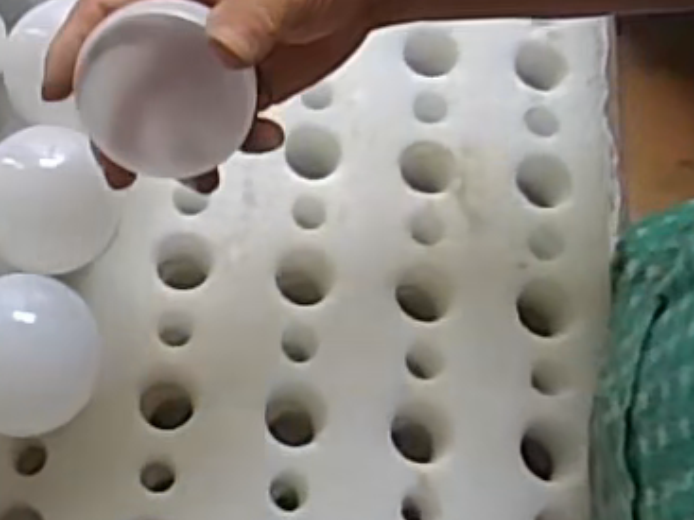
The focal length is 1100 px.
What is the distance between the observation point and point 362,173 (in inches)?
23.42

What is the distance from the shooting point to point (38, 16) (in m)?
0.495

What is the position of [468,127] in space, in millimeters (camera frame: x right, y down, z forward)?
(63, -73, 618)

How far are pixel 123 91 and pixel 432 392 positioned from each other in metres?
0.238

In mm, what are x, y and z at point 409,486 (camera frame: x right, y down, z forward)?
(26, 105, 548)

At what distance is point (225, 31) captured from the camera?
0.358m

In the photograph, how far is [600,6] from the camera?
491 millimetres

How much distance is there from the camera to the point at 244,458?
535mm

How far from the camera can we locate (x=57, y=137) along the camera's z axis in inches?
18.53

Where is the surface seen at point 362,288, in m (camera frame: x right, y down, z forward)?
(0.005, 0.013, 0.570)

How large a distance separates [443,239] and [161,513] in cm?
19.9

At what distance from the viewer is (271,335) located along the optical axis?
55.5cm

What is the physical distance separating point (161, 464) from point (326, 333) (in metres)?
0.103

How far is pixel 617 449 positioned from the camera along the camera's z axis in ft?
1.522

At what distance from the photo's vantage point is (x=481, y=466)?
22.06 inches
